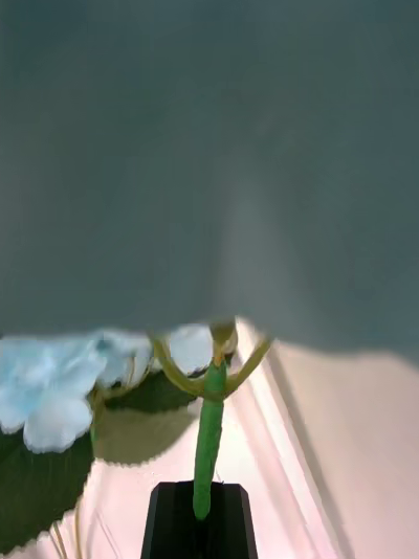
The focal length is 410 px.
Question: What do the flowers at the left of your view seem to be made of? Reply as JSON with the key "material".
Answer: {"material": "fabric"}

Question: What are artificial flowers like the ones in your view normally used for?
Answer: Decoration

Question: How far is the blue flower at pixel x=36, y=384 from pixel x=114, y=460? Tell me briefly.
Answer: Close to 15.6 cm.

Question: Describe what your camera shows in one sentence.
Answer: A large, blurry grey-blue shape fills the top of the view, with a green stem-like piece below it near a dark gripper part, and pale blue flowers with dark green leaves at the left against a pinkish-white background.

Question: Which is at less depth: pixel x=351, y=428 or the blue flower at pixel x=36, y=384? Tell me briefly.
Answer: It's the blue flower at pixel x=36, y=384.

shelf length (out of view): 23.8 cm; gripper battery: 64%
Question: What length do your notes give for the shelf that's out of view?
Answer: 23.8 cm

